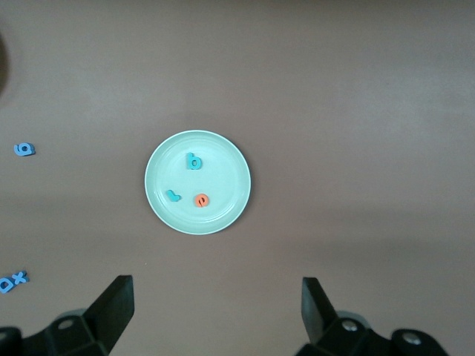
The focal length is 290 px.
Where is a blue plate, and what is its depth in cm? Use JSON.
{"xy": [197, 162], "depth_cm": 54.7}
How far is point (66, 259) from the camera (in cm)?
59.0
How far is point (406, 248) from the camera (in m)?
0.566
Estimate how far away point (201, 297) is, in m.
0.592
